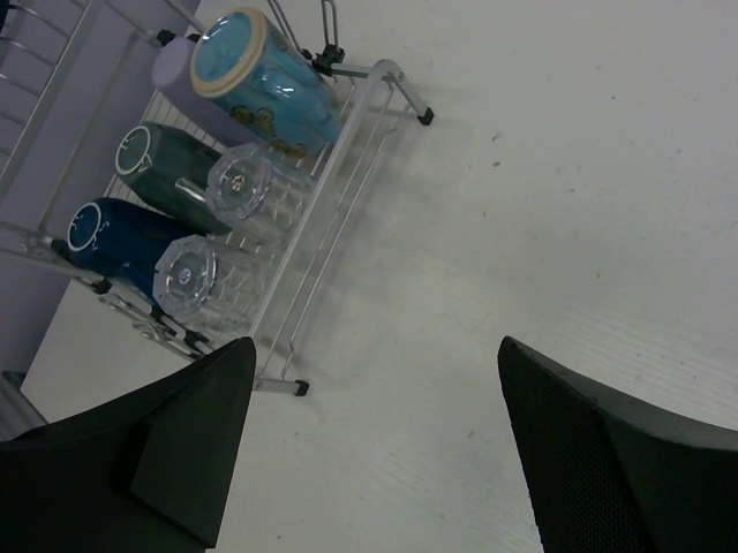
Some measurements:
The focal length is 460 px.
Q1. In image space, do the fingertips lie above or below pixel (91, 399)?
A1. Above

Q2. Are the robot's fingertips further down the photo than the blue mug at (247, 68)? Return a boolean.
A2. True

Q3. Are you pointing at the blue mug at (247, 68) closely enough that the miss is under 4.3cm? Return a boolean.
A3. False

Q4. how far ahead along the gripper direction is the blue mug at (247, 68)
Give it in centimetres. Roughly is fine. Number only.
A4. 27

